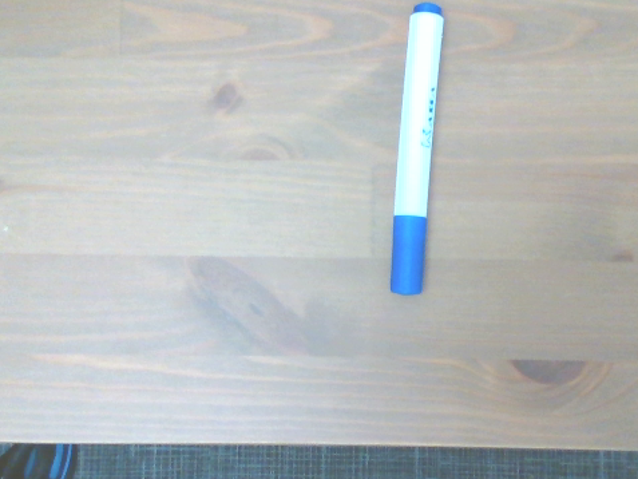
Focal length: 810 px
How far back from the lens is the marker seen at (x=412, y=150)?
357 millimeters.

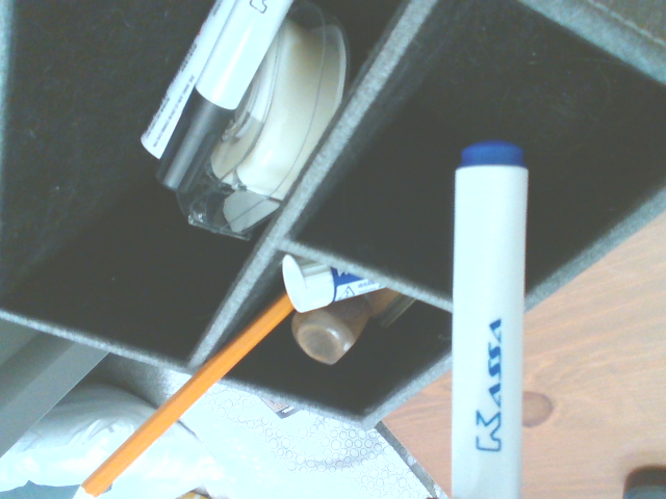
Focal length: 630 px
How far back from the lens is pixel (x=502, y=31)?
211 millimeters.

